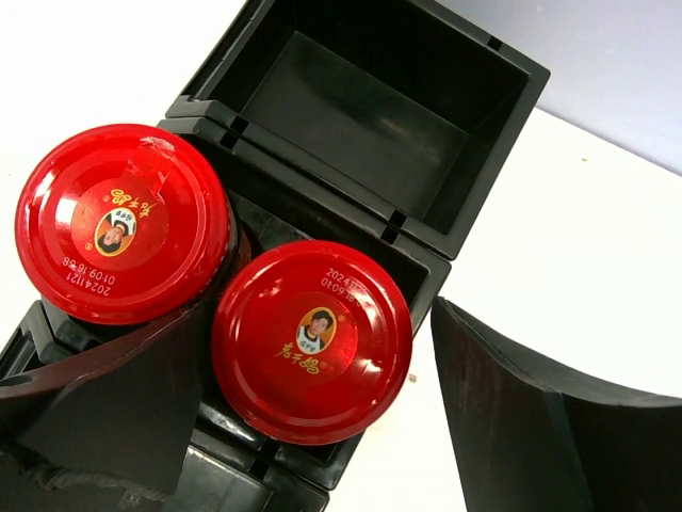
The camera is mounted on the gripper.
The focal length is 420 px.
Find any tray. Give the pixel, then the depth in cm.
<469, 203>, 21.2 cm
